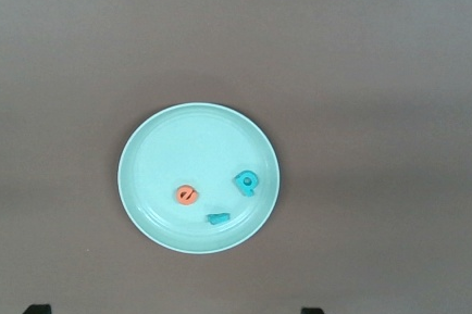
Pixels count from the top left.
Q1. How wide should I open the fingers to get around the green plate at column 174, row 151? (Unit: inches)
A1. The span of the green plate at column 174, row 151 from edge to edge is 7.9 inches.

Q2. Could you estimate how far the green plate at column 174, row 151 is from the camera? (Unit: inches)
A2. Looking through the camera, the green plate at column 174, row 151 is about 20.7 inches away.

